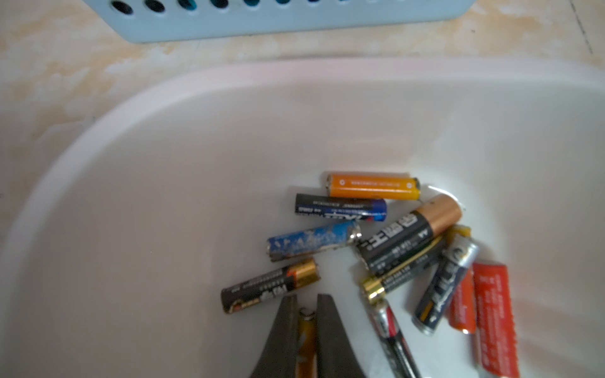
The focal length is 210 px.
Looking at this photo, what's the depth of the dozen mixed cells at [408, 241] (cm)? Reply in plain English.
From the lens, the dozen mixed cells at [408, 241] is about 9.4 centimeters away.
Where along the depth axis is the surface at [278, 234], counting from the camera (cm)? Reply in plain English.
From the viewpoint of this photo, the surface at [278, 234] is 10.6 centimeters away.
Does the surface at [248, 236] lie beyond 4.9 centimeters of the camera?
yes
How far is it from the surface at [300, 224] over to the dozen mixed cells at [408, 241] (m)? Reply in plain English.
Measured in 3D, the distance from the surface at [300, 224] to the dozen mixed cells at [408, 241] is 0.050 meters.
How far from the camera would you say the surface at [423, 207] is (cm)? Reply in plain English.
In this image, the depth of the surface at [423, 207] is roughly 10.0 centimeters.
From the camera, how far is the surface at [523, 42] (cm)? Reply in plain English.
Seen from the camera, the surface at [523, 42] lies at a depth of 12.5 centimeters.
